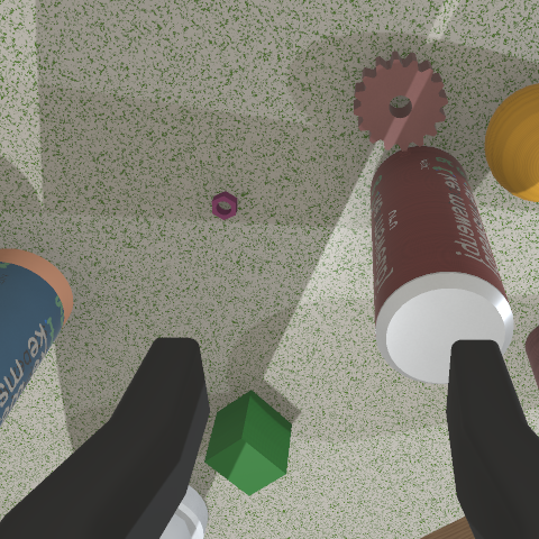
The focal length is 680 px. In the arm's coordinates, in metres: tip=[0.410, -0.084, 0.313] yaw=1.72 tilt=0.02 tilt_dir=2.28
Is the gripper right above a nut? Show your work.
Nut: at (221, 211)
Where the gripper would land: (344, 82)
Offset right in the image: about -0.068 m
Offset up in the image: about -0.070 m
Image right, in the arm's axes = (cos(yaw), sin(yaw)) = (cos(1.72), sin(1.72)) = (-0.149, 0.989)
Image up, in the arm's axes = (-sin(yaw), cos(yaw)) = (-0.989, -0.149)
Move = offset right * image right + offset up * image up = -0.068 * (-0.149, 0.989) + (-0.070) * (-0.989, -0.149) = (0.079, -0.057) m
Goal = tip + move = (0.410, -0.084) + (0.079, -0.057) = (0.489, -0.141) m
Distance to move = sqrt(0.079^2 + (-0.057)^2) = 0.097 m
Lined up (within 0.02 m)? 0.097 >= 0.02, so no
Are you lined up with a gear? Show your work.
Gear: at (393, 85)
Where the gripper would land: (344, 82)
Offset right in the image: about 0.024 m
Offset up in the image: about 0.003 m
Image right, in the arm's axes = (cos(yaw), sin(yaw)) = (cos(1.72), sin(1.72)) = (-0.149, 0.989)
Image up, in the arm's axes = (-sin(yaw), cos(yaw)) = (-0.989, -0.149)
Move = offset right * image right + offset up * image up = 0.024 * (-0.149, 0.989) + 0.003 * (-0.989, -0.149) = (-0.007, 0.023) m
Goal = tip + move = (0.410, -0.084) + (-0.007, 0.023) = (0.403, -0.061) m
Distance to move = sqrt((-0.007)^2 + 0.023^2) = 0.024 m
Lined up (within 0.02 m)? 0.024 >= 0.02, so no
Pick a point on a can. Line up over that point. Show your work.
Can: at (431, 265)
Where the gripper would land: (344, 82)
Offset right in the image: about 0.035 m
Offset up in the image: about -0.032 m
Image right, in the arm's axes = (cos(yaw), sin(yaw)) = (cos(1.72), sin(1.72)) = (-0.149, 0.989)
Image up, in the arm's axes = (-sin(yaw), cos(yaw)) = (-0.989, -0.149)
Move = offset right * image right + offset up * image up = 0.035 * (-0.149, 0.989) + (-0.032) * (-0.989, -0.149) = (0.026, 0.039) m
Goal = tip + move = (0.410, -0.084) + (0.026, 0.039) = (0.436, -0.045) m
Distance to move = sqrt(0.026^2 + 0.039^2) = 0.047 m
Lined up before the move (within 0.02 m)? 0.047 >= 0.02, so no
